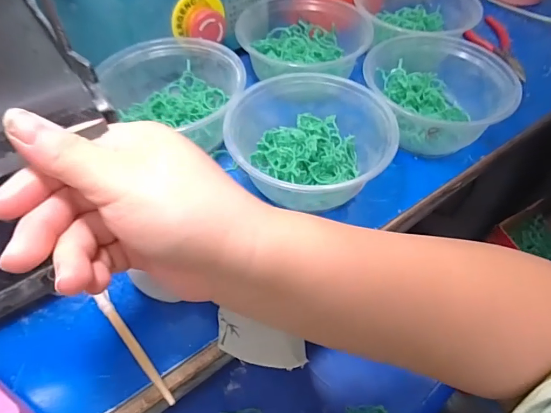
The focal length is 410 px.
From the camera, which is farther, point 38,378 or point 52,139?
point 38,378

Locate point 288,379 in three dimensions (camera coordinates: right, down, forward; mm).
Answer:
(13, 169, 384)

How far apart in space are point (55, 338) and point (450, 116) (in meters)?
0.395

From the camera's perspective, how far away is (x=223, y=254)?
0.163 meters

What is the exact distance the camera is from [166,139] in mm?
185

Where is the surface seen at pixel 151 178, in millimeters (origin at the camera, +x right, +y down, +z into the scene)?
(-51, -11, 168)

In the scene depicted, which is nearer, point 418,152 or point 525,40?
point 418,152

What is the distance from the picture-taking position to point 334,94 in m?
0.366

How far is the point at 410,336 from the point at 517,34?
19.06 inches

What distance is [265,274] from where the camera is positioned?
16.8 centimetres

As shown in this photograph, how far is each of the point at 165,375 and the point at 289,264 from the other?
15.1 cm

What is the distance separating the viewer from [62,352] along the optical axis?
277mm

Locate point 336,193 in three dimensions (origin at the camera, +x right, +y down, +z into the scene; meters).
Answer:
(0.049, -0.010, 0.325)

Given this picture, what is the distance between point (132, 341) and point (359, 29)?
14.48 inches

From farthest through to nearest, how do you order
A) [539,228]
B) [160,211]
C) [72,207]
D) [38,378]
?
[539,228], [38,378], [72,207], [160,211]

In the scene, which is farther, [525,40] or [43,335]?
[525,40]

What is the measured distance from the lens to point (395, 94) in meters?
0.384

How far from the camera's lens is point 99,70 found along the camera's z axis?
37.7cm

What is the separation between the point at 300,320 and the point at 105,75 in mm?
302

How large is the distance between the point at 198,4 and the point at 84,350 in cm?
32.8

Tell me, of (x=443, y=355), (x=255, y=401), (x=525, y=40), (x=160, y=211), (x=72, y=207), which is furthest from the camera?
(x=525, y=40)

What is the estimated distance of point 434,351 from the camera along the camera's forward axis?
0.212 meters

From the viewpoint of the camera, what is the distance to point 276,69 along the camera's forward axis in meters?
0.400
